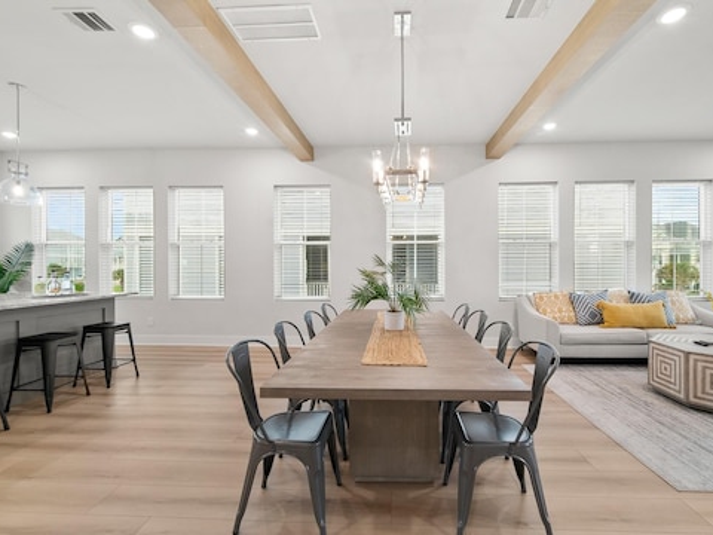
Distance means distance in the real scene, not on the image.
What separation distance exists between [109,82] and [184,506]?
377 centimetres

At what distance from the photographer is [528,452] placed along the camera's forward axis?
5.40 feet

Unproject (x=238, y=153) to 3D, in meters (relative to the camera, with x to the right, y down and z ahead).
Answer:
(-1.68, -1.66, 5.98)

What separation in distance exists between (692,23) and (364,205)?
3.93 metres

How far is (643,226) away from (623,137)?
1.27 metres

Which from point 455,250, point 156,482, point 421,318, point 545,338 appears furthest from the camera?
point 455,250

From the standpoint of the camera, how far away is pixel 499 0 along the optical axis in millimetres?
2467

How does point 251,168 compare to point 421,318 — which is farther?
point 251,168

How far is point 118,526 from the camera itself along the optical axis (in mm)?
1946

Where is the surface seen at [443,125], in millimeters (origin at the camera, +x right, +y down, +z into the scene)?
(1087, -1741, 4804)

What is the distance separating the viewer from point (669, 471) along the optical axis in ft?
7.03

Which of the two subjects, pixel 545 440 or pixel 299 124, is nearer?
pixel 545 440

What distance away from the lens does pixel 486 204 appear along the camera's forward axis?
18.2 feet

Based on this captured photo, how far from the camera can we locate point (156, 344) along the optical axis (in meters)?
6.10

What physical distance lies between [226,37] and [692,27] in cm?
337

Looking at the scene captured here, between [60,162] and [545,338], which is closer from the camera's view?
[545,338]

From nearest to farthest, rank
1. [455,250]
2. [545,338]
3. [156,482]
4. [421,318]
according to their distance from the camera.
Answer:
[156,482], [421,318], [545,338], [455,250]

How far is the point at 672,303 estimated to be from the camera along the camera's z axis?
482cm

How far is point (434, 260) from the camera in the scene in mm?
5715

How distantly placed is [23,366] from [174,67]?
2.95 metres

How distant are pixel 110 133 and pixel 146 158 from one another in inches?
27.3

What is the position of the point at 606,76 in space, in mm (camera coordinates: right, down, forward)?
(2297, -1745, 3442)

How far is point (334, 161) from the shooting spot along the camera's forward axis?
5.79 meters
